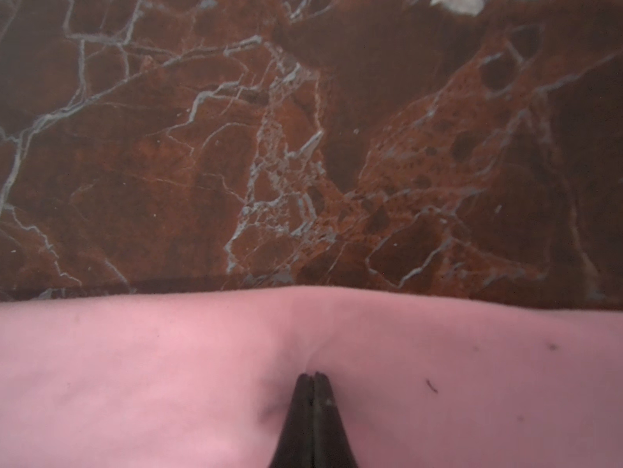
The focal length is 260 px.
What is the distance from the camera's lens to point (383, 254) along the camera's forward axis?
9.6 centimetres

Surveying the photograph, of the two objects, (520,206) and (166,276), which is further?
(166,276)

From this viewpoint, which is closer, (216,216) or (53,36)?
(216,216)

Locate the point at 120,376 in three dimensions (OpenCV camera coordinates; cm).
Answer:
(-8.5, 5.9, 11.5)

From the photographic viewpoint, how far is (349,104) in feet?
0.335

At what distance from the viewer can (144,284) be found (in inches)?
4.77

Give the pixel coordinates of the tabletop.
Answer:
[309, 142]

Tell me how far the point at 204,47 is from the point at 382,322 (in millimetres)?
134

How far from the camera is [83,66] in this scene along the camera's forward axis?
0.140 meters

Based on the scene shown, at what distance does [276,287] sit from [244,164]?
0.050 meters

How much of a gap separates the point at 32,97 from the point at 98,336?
0.440ft

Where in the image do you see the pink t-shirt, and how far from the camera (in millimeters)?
[106,365], 118 millimeters

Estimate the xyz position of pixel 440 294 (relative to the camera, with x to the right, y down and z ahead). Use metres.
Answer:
(0.044, 0.019, 0.090)

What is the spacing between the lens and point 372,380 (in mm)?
90

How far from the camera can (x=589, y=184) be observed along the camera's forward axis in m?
0.082

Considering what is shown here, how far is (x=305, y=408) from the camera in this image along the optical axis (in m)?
0.075

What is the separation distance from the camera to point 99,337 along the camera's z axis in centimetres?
12.0

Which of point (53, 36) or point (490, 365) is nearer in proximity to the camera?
point (490, 365)

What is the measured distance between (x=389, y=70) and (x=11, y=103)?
21.2 centimetres
